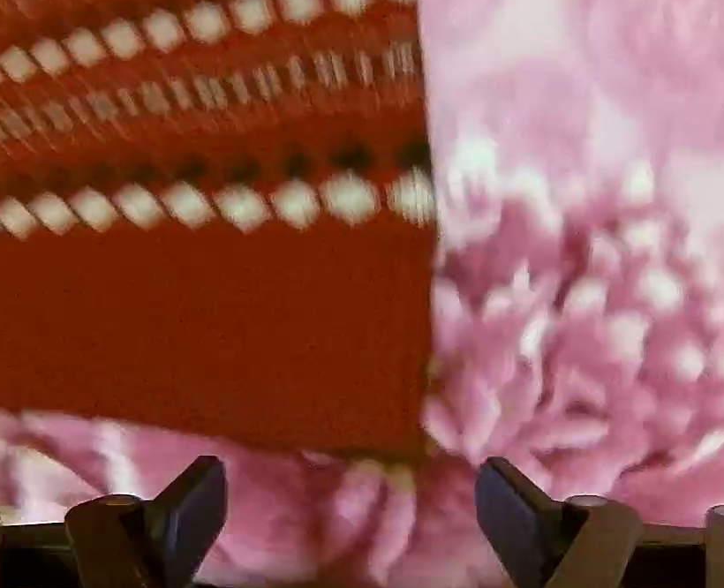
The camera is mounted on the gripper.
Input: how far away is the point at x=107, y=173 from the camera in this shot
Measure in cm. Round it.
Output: 29
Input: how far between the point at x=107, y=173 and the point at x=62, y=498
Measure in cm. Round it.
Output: 15
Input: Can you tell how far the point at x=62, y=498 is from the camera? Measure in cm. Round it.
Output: 26
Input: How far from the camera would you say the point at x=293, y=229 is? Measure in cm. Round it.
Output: 26
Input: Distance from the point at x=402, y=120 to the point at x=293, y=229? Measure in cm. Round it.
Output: 6
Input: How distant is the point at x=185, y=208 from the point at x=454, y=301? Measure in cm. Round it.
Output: 12
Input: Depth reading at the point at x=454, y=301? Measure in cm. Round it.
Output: 25
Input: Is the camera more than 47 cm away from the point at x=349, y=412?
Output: No.
